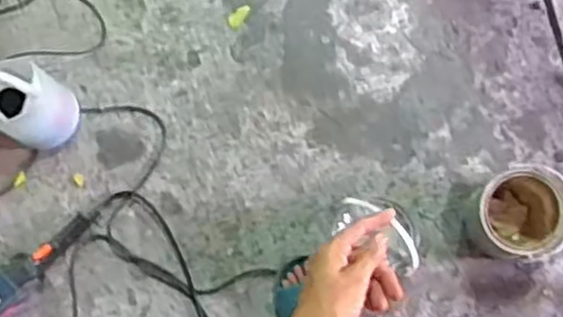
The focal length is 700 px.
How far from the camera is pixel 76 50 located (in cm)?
164.5

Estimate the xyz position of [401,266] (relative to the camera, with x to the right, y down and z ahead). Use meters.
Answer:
(0.227, 0.205, 1.324)

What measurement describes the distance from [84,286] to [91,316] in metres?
0.066

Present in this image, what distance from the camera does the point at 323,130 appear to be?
1.570 metres

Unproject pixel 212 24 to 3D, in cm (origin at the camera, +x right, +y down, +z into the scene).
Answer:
(-15.8, -30.8, 163.4)

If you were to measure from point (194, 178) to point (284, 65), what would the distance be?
325 millimetres

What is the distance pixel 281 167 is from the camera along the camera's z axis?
1551 millimetres

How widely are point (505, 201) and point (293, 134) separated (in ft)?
1.583

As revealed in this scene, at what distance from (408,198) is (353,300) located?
97.1 centimetres

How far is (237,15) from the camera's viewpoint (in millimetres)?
1631

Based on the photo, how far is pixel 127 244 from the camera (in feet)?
5.076

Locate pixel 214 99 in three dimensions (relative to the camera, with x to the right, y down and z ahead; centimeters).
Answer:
(-14.8, -13.2, 159.9)

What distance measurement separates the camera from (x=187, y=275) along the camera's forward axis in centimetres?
152.4

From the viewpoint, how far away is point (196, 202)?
1559 mm

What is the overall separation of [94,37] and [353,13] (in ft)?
1.959

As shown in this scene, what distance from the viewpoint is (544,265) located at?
1475mm

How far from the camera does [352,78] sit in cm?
158.5

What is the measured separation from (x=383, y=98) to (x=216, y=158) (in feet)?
1.290
